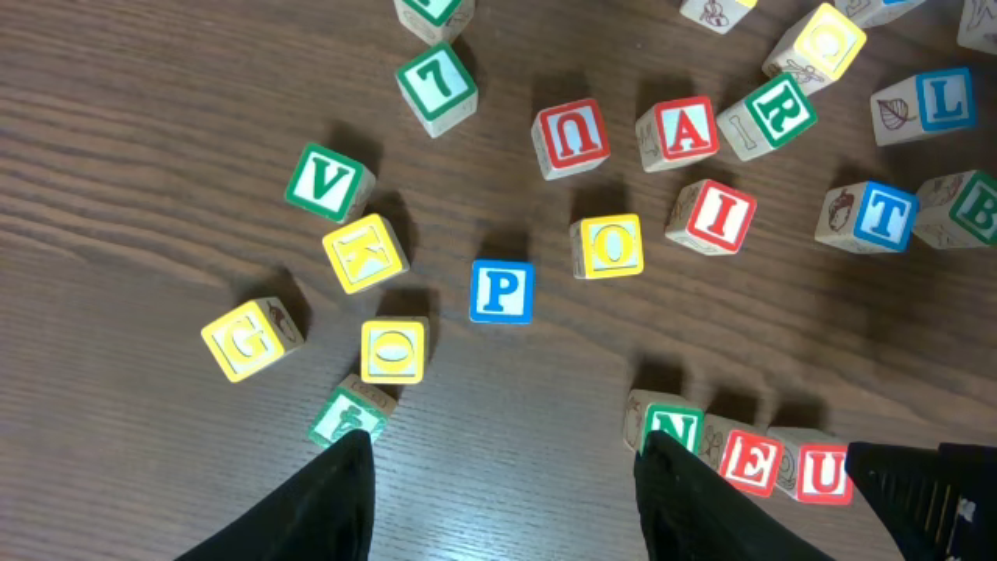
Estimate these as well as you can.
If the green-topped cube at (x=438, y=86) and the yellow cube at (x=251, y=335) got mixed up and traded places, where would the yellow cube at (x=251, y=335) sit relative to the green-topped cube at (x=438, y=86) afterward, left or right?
right
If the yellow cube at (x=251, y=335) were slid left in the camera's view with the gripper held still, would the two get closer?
no
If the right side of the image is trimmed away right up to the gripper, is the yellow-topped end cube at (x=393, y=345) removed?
no
